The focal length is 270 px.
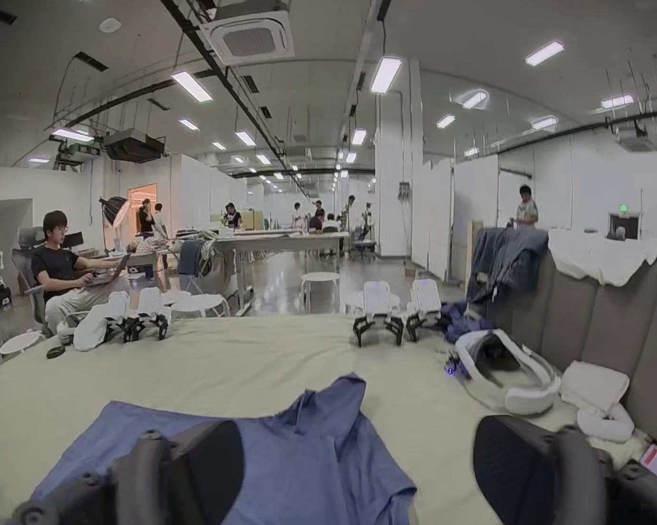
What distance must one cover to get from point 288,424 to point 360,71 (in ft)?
20.32

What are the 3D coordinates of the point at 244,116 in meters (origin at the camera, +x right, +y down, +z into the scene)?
(-2.404, -4.076, 6.671)

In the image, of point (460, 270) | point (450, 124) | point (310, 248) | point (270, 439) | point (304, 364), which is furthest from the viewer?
point (450, 124)

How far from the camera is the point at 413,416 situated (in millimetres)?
447

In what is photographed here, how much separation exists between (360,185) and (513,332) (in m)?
6.86

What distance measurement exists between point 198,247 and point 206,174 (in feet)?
19.92

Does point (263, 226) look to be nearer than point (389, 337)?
No

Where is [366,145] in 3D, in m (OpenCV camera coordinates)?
(0.984, -3.304, 7.123)

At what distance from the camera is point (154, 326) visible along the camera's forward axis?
2.965 ft

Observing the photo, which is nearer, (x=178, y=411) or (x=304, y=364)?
(x=178, y=411)

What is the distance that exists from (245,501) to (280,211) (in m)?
7.68

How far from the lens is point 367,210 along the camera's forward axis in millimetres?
7094

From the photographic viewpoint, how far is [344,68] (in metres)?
5.57

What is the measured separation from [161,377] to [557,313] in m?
1.08

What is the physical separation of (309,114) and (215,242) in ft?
20.85

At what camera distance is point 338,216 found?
724.9 centimetres

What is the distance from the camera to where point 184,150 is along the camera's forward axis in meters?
7.08

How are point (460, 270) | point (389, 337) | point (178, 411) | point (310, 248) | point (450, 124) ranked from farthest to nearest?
point (450, 124) → point (460, 270) → point (310, 248) → point (389, 337) → point (178, 411)

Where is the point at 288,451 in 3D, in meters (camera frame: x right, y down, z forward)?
(-0.076, 0.310, 0.373)

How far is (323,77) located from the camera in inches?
232.27

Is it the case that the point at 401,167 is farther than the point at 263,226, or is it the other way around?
the point at 263,226

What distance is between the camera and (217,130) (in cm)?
702.3

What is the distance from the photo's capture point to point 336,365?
678 mm
